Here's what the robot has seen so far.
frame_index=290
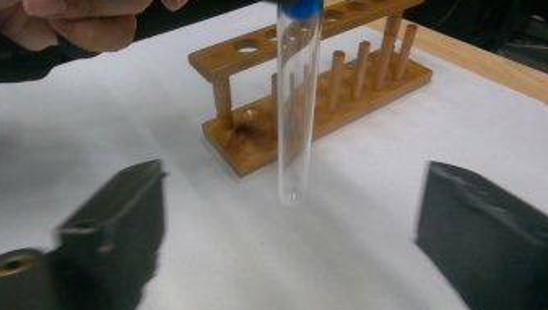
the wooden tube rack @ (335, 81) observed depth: 30.4 cm
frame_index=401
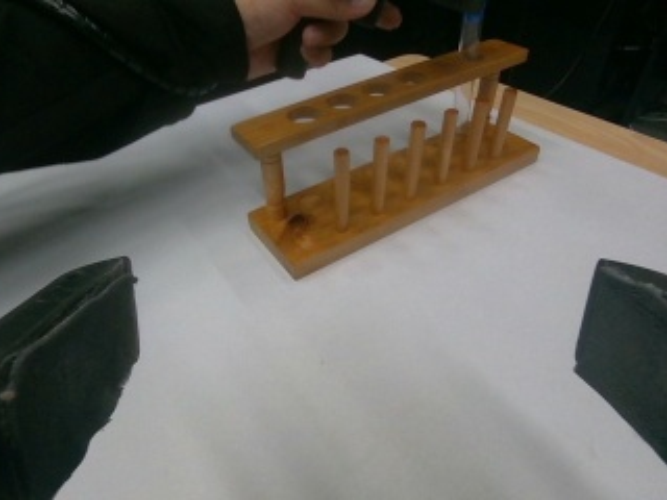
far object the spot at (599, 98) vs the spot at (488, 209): the spot at (599, 98)
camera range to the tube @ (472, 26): 32.4 cm
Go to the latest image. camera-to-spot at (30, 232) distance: 34.2 cm
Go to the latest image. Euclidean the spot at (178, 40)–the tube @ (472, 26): 20.2 cm
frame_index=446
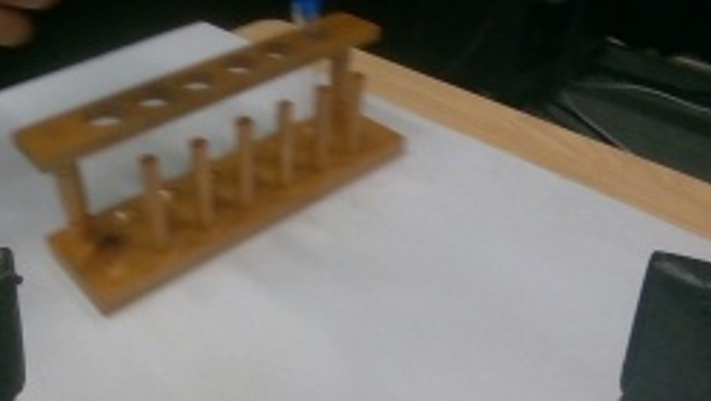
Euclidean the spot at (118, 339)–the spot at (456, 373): 16.7 cm
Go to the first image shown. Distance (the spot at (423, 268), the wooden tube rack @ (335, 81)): 16.0 cm
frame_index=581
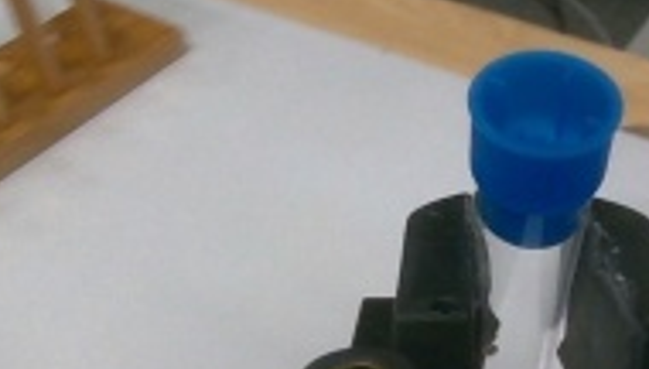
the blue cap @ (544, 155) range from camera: 6.2 cm
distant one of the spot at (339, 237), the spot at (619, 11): the spot at (619, 11)
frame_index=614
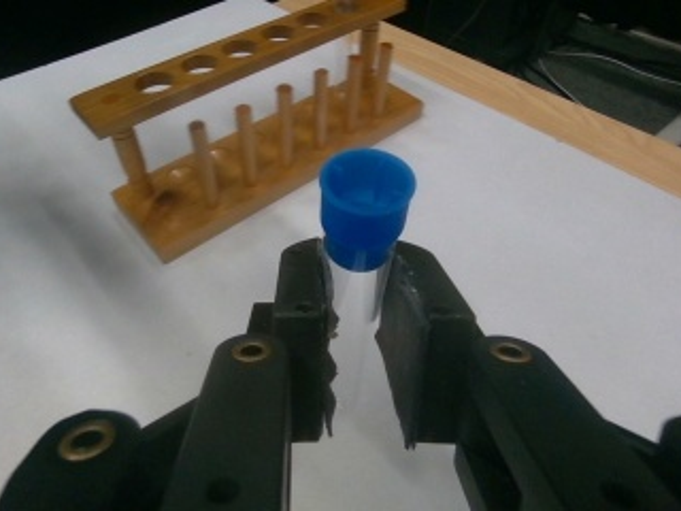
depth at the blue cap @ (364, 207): 6.5 cm
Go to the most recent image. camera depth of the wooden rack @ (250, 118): 26.3 cm
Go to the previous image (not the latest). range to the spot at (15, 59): 41.4 cm
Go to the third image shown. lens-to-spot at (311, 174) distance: 39.9 cm
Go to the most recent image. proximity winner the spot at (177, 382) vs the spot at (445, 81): the spot at (177, 382)
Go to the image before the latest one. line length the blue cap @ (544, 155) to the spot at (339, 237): 25.7 cm
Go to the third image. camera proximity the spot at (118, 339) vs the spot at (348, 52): the spot at (118, 339)
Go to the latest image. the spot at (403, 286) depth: 8.4 cm
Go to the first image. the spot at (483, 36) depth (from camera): 153.7 cm
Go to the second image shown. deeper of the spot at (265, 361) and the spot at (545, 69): the spot at (545, 69)
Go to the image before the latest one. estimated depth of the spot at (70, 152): 37.4 cm
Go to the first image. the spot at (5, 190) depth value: 28.3 cm
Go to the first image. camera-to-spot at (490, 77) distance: 43.4 cm
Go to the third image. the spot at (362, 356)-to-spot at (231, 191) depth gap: 7.6 cm
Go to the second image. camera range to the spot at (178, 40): 27.8 cm
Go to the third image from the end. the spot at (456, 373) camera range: 29.9 cm
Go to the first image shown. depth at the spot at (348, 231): 25.4 cm
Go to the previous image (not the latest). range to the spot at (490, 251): 7.8 cm
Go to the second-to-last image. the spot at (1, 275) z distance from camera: 32.1 cm
